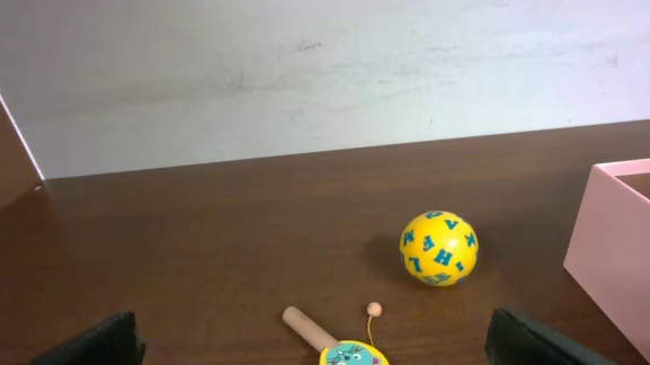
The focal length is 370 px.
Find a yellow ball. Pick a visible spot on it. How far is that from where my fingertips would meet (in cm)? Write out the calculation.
Where the fingertips would meet: at (314, 328), depth ≈ 9.5 cm
Yellow ball: at (437, 245), depth ≈ 29.8 cm
Ahead = object depth - fingertip depth = 29.8 - 9.5 = 20.3 cm
Right of the fingertips ≈ 9.8 cm
Down from the fingertips ≈ 0.4 cm
Total distance = √(ahead² + right² + down²) = √(20.3² + 9.8² + 0.4²) = 22.5 cm
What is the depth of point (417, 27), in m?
0.520
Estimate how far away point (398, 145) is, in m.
0.602
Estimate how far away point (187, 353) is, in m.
0.300
